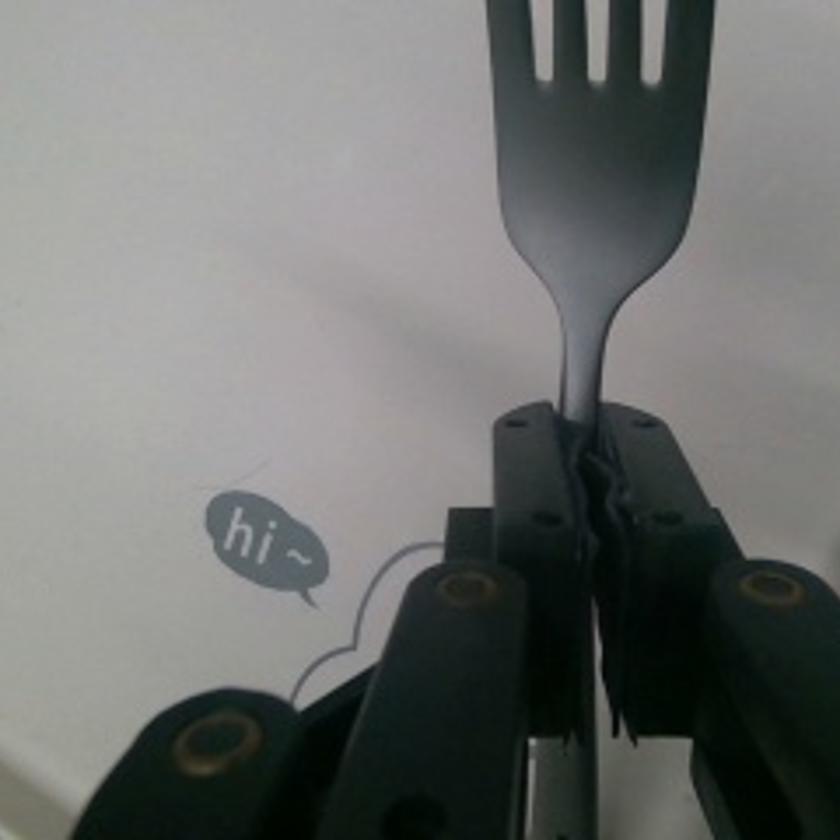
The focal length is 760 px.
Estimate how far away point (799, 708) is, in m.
0.055
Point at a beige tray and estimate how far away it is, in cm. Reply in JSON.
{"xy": [152, 288], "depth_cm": 17.8}
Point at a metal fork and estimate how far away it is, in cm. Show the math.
Position in the image: (596, 141)
Opposite edges: (502, 213), (687, 213)
Apparent span = 687 − 502 = 185 px
True span ≈ 2.3 cm
Distance from the camera = focal length × true span / apparent span = 760 × 2.3 / 185 = 9.4 cm
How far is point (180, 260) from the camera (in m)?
0.177
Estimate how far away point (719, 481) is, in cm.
15.3
